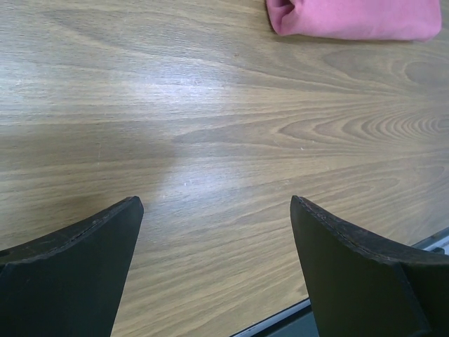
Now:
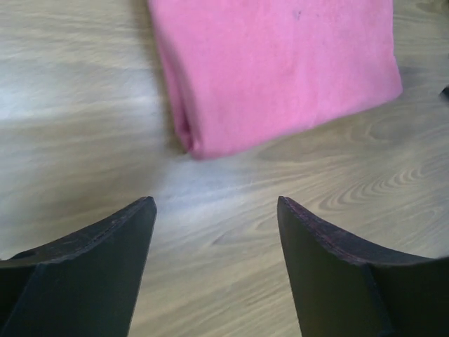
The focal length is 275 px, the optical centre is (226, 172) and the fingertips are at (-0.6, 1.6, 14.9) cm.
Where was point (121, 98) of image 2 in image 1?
out of view
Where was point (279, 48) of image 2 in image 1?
out of view
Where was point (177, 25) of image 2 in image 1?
out of view
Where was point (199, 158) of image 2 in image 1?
[290, 27]
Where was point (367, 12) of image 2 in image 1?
out of view
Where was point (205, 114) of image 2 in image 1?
out of view
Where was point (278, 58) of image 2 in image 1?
out of view
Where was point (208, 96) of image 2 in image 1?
out of view
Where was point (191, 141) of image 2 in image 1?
[290, 7]
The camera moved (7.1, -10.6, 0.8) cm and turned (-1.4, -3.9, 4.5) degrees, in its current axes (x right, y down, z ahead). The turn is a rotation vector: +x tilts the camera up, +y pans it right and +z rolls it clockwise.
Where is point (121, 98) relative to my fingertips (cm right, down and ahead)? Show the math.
Same point in image 1: out of view, so can't triangulate
Estimated depth ≈ 17.8 cm
Right of the camera = (x - centre x) × depth / focal length = (121 - 226) × 17.8 / 275 = -6.8 cm
Down from the camera = (y - centre y) × depth / focal length = (98 - 172) × 17.8 / 275 = -4.8 cm
From the fingertips = (right, down, depth) - fingertips = (-6.8, -4.8, 17.8) - (-0.6, 1.6, 14.9) = (-6.2, -6.4, 2.9) cm
Is that point where the fingertips would close? no
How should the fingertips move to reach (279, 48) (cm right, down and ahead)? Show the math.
Same point in image 1: out of view, so can't triangulate
Estimated depth ≈ 20.9 cm
Right of the camera = (x - centre x) × depth / focal length = (279 - 226) × 20.9 / 275 = 4.0 cm
Down from the camera = (y - centre y) × depth / focal length = (48 - 172) × 20.9 / 275 = -9.4 cm
From the fingertips = (right, down, depth) - fingertips = (4.0, -9.4, 20.9) - (-0.6, 1.6, 14.9) = (4.6, -11.0, 6.0) cm
Is that point where the fingertips would close? no
